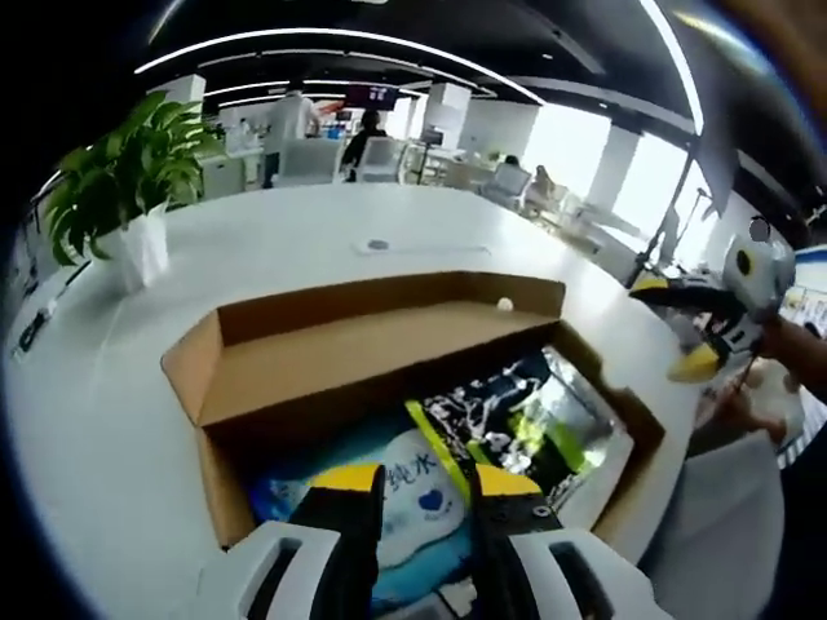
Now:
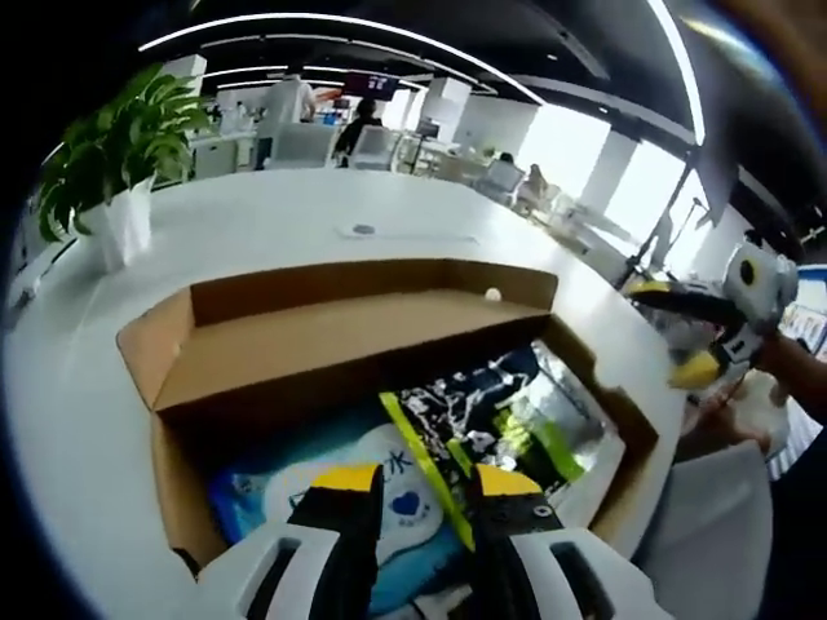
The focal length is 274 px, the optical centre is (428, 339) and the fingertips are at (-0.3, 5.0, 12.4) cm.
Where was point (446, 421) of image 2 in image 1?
[465, 425]
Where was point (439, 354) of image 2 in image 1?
[457, 364]
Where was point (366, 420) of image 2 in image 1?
[393, 426]
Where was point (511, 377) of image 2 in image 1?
[524, 382]
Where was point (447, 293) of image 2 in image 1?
[462, 305]
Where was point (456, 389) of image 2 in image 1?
[474, 395]
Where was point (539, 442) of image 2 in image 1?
[551, 441]
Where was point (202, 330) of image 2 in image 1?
[231, 349]
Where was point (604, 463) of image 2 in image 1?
[613, 458]
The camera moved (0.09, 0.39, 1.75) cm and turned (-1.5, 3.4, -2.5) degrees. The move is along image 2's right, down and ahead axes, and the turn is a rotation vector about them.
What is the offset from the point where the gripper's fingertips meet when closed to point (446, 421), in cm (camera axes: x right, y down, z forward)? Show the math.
In image 1: (465, 425)
Lens distortion: small
Without the rotation = (465, 425) rotated by (1.5, -3.4, 2.5) degrees = (445, 418)
Disparity in y = 418 − 421 = -3 px, too small to triangulate
Depth by eye ≈ 15.8 cm
Right of the camera ≈ 1.1 cm
Down from the camera ≈ 4.9 cm
Offset = (right, down, depth) − fingertips = (1.1, 4.9, 15.8) − (-0.3, 5.0, 12.4) = (1.4, -0.1, 3.4) cm
Between the fingers? no
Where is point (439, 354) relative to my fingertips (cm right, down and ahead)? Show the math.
In image 1: (457, 364)
Lens distortion: small
Without the rotation = (457, 364) rotated by (1.5, -3.4, 2.5) degrees = (440, 358)
Disparity in y = 358 − 354 = 4 px, too small to triangulate
Depth by eye ≈ 17.1 cm
Right of the camera = (x − centre x) × depth / focal length = (439 − 428) × 17.1 / 274 = 0.7 cm
Down from the camera = (y − centre y) × depth / focal length = (354 − 339) × 17.1 / 274 = 0.9 cm
Offset = (right, down, depth) − fingertips = (0.7, 0.9, 17.1) − (-0.3, 5.0, 12.4) = (1.0, -4.1, 4.7) cm
Between the fingers? no
